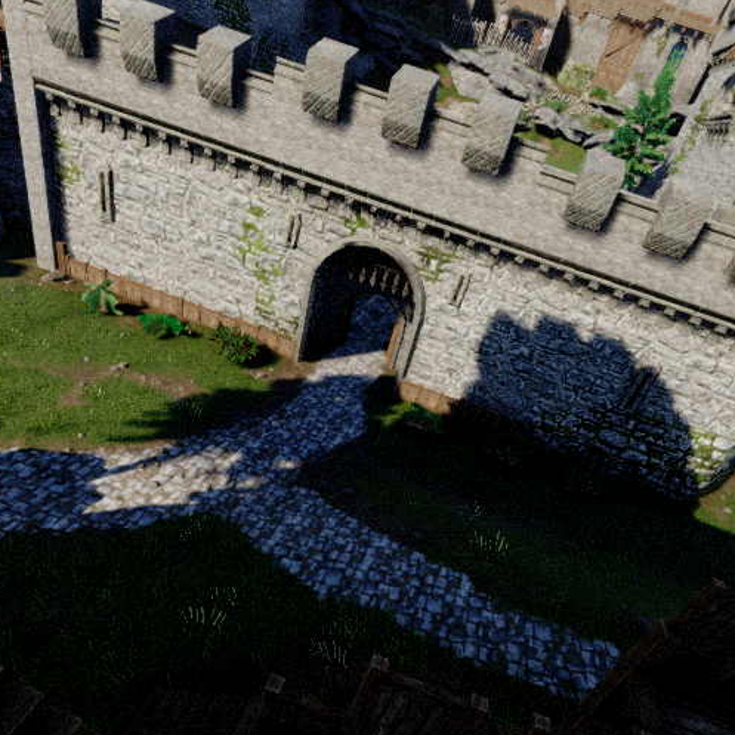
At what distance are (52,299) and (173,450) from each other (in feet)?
36.3

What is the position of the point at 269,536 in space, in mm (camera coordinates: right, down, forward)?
(-2827, 5002, 13887)

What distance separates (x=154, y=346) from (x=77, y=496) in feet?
28.8

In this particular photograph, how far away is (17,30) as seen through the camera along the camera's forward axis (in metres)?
20.1

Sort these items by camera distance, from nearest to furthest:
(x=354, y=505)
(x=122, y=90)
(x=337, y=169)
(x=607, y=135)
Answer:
(x=354, y=505) < (x=337, y=169) < (x=122, y=90) < (x=607, y=135)

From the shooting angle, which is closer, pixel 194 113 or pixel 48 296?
pixel 194 113

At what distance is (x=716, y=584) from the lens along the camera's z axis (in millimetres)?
6201

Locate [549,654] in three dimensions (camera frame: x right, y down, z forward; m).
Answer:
(4.44, 7.00, 10.76)

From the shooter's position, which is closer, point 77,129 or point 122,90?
point 122,90

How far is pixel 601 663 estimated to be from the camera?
34.7 feet

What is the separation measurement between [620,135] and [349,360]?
26098 mm

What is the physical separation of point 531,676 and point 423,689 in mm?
7358

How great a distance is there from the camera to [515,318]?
19.4 metres

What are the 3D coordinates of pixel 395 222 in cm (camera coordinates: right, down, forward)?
(118, -562, 1898)

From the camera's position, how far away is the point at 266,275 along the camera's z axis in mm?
21861

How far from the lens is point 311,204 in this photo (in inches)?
784

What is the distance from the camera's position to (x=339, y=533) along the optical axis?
46.4 feet

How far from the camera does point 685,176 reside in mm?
31617

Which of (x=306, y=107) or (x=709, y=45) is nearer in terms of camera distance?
(x=306, y=107)

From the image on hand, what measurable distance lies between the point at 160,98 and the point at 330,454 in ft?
49.5

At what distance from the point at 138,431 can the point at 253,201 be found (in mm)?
10330

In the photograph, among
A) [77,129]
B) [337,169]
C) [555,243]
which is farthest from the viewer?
[77,129]

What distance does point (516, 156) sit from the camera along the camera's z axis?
16.5m
